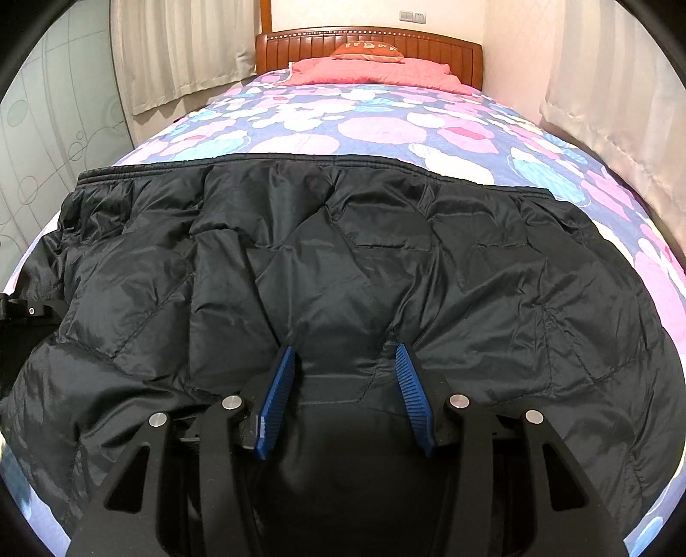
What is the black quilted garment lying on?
It is lying on the bed's floral cover.

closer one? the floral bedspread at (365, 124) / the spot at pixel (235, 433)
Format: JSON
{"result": "spot at pixel (235, 433)"}

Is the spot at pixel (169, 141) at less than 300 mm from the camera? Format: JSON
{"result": false}

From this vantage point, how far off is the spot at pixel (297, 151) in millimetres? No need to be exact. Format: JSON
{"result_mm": 327}

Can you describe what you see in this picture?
A black, puffy quilted garment lies in front of my gripper on a bed with a colorful floral cover, with coral-red bedding and a wooden headboard at the far end and pale curtains on both sides.

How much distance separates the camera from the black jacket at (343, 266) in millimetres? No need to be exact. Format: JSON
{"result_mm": 126}

